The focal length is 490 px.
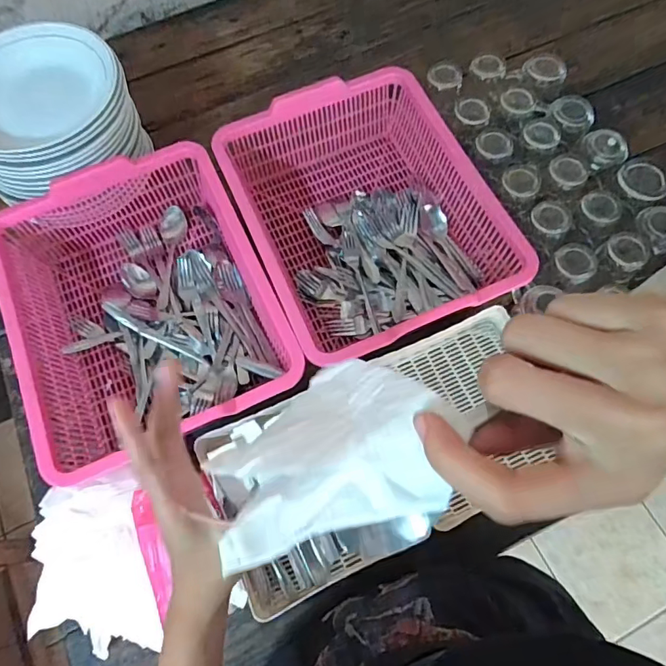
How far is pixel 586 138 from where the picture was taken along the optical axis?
0.692m

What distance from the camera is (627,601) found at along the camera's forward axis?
115.5 cm

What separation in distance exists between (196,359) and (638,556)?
3.966ft

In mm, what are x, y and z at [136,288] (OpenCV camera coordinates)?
(-279, -63, 696)

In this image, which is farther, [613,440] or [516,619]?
[516,619]

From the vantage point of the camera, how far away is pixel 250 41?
0.903 meters

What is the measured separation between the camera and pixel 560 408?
157mm

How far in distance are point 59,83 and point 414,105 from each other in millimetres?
494

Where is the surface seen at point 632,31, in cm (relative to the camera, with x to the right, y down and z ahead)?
(51.2, -51.7, 84.7)

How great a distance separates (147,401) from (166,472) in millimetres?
375

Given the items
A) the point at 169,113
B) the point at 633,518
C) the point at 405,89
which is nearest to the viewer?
the point at 405,89

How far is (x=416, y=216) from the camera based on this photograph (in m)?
0.722

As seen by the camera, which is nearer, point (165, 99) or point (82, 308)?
point (82, 308)

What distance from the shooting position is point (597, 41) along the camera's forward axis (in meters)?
0.849

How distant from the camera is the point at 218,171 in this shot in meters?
0.667

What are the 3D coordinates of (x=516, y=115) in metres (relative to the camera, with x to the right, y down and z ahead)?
(0.260, -0.309, 0.702)

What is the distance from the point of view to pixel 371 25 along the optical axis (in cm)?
91.8

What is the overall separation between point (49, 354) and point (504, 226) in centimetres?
60.2

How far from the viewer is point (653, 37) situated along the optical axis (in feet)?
2.765

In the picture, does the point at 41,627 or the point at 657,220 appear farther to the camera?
the point at 657,220

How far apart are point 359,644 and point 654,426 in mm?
332

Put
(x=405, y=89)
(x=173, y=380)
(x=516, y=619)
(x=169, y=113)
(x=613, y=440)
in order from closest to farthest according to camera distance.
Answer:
(x=613, y=440)
(x=173, y=380)
(x=516, y=619)
(x=405, y=89)
(x=169, y=113)

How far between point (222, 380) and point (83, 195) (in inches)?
12.74
